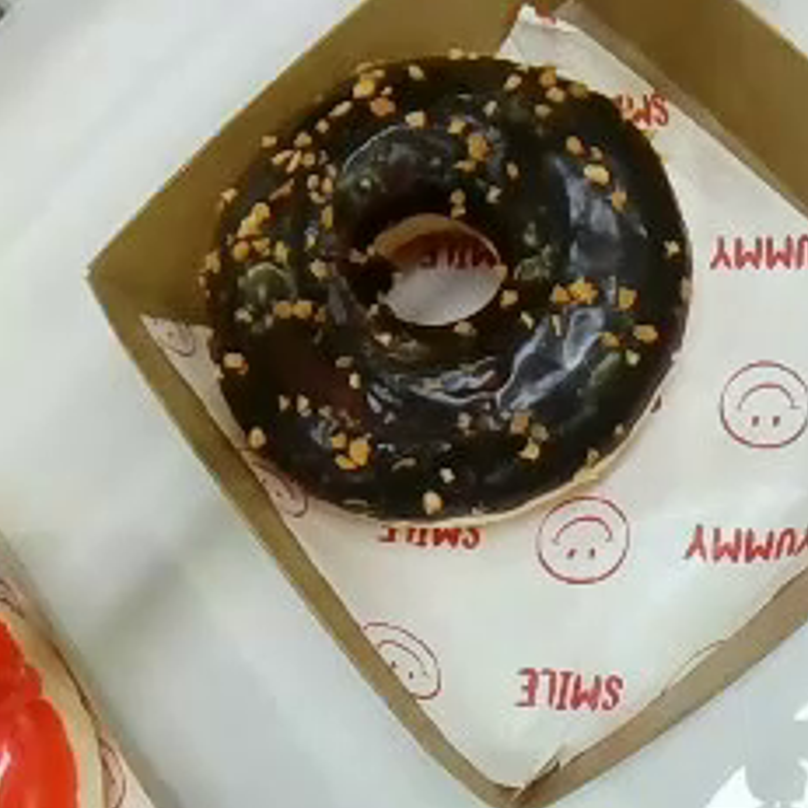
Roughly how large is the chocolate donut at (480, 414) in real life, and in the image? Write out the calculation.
True size ≈ 8.9 cm
Edge pixels: (209, 310), (686, 262)
Size in the image = √((686 − 209)² + (310 − 262)²) = 479 px
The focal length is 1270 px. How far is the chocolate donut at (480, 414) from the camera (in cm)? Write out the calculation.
Depth = focal length × true size ÷ size in the image = 1270 × 8.9 ÷ 479 = 23.6 cm
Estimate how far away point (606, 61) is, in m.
0.24
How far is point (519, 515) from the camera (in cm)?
23.3
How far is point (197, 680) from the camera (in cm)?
25.1
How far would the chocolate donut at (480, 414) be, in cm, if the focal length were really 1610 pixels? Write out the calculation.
Depth = focal length × true size ÷ size in the image = 1610 × 8.9 ÷ 479 = 29.9 cm
